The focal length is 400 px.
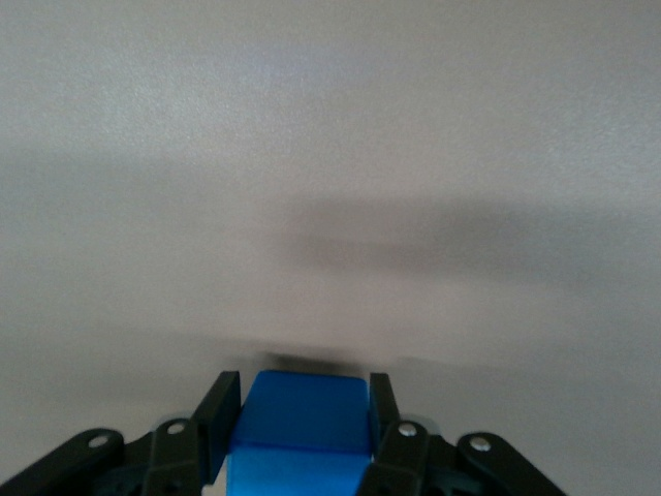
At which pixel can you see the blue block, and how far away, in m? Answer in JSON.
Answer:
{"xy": [302, 429], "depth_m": 0.139}

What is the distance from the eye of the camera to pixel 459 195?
6.25 inches

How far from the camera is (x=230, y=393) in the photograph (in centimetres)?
14.5

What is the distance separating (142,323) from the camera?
17.7cm

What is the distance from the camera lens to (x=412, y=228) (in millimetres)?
162

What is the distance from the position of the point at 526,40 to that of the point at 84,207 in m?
0.188

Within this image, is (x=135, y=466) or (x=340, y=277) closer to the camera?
(x=135, y=466)

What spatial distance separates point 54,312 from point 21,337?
0.021m

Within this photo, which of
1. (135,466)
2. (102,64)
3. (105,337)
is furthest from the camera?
(105,337)

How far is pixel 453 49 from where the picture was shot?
0.149 meters

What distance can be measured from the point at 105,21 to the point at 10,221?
0.307 ft

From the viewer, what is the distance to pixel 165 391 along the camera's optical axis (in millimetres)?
182

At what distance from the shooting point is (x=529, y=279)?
16.4 cm

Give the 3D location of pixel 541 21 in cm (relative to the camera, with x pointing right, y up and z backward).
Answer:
(7.6, 8.4, -14.5)

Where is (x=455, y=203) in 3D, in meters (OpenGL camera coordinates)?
(0.049, 0.019, -0.159)

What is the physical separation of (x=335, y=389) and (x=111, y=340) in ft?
0.340

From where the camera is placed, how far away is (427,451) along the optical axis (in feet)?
0.348

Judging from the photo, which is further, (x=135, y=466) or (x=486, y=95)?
(x=486, y=95)
